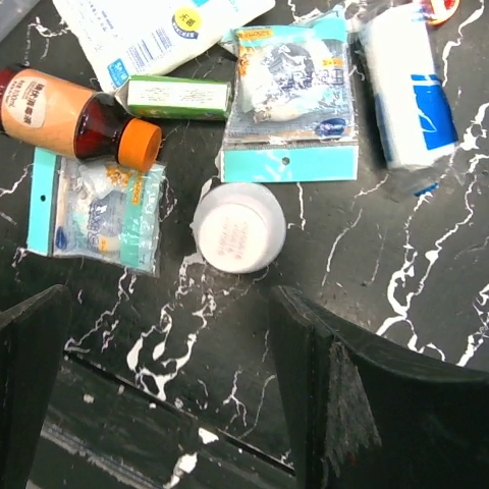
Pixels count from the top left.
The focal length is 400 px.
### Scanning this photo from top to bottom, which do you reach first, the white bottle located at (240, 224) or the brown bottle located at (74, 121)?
the brown bottle

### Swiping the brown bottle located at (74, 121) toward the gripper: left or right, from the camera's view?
right

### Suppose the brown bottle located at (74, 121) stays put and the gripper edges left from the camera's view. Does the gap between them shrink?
yes

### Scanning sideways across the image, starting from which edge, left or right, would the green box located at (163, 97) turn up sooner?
left

